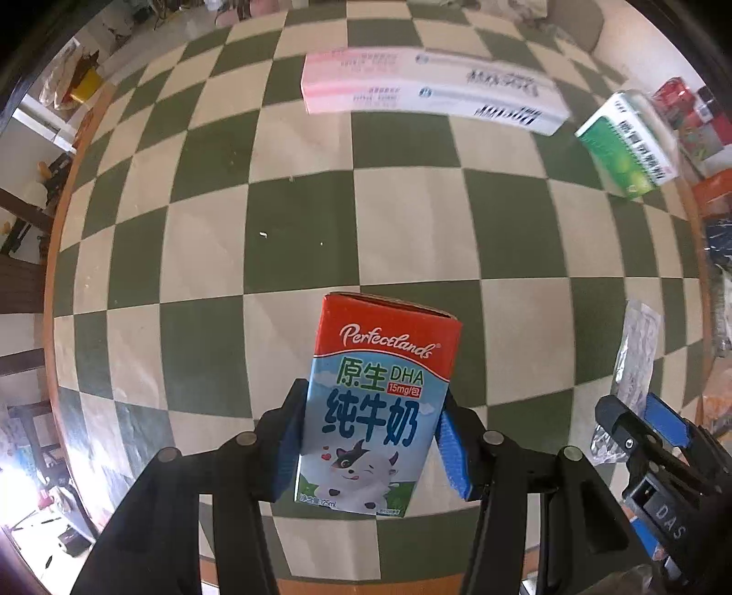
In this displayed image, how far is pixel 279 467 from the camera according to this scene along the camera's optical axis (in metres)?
0.066

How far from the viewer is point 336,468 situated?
0.093 m

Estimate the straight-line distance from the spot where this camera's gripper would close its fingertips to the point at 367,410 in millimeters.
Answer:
37

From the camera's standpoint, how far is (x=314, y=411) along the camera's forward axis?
0.093 m

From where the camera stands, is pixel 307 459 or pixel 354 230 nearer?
pixel 307 459

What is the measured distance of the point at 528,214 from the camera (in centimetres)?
23.7

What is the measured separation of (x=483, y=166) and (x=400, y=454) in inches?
10.51

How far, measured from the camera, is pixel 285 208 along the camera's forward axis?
0.772ft

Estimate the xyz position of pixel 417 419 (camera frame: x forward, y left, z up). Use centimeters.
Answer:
(9.3, -1.7, -3.9)

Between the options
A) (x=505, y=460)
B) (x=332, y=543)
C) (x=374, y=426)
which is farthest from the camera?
(x=332, y=543)

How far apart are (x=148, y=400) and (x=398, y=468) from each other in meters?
0.294

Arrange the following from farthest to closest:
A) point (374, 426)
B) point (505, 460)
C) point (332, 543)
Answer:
point (332, 543) → point (374, 426) → point (505, 460)

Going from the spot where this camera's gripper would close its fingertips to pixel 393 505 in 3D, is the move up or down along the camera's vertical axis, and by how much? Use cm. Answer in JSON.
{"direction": "down", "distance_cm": 4.4}

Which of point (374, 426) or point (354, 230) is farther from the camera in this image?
point (354, 230)

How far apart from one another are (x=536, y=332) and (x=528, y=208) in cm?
12.6

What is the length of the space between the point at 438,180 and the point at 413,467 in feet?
0.779

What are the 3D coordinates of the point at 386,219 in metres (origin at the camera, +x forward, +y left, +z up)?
(0.235, -0.015, 0.079)

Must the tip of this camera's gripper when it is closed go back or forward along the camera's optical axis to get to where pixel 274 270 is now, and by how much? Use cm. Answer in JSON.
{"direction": "forward", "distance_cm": 10.3}

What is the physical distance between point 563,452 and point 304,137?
30.9 cm

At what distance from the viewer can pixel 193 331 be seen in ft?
0.755

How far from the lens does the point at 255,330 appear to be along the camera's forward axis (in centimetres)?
23.2

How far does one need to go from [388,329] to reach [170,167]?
333 millimetres

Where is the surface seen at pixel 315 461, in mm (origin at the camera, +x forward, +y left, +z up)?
(93, 20, -57)

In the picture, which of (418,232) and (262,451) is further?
(418,232)

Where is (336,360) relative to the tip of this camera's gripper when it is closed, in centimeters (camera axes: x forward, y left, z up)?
(-3.6, 1.1, 1.7)

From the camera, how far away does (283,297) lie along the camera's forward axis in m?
0.233

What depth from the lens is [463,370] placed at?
23.1 centimetres
